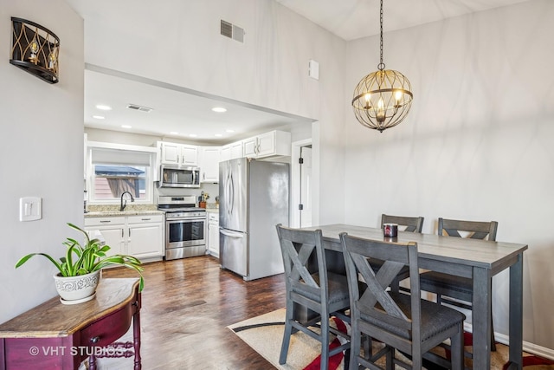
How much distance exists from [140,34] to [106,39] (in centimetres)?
24

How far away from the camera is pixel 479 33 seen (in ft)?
8.41

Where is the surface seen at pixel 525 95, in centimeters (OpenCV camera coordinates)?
(204, -73, 232)

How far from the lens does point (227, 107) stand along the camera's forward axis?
152 inches

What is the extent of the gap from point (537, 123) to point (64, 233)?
343cm

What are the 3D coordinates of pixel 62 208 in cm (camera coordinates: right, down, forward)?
(-119, 13, 157)

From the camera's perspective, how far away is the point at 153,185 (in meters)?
5.69

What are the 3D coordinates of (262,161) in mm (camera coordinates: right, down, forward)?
(-210, -344, 4160)

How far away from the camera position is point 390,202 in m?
3.18

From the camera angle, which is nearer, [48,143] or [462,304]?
[48,143]

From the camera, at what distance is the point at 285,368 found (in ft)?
6.59

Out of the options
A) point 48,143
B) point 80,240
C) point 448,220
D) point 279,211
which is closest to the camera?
point 48,143

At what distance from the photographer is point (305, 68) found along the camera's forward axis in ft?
10.3

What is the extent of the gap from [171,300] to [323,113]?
9.14 ft

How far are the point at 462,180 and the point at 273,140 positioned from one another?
8.72 ft

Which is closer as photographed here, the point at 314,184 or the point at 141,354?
the point at 141,354

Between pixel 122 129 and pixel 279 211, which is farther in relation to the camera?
pixel 122 129

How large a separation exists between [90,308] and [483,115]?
10.5 feet

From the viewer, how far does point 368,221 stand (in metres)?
3.37

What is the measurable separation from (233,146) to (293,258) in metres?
3.82

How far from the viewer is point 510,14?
7.89 ft

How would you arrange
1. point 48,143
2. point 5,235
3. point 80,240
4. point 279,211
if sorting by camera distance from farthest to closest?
point 279,211
point 80,240
point 48,143
point 5,235

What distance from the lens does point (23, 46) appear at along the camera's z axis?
1268 mm
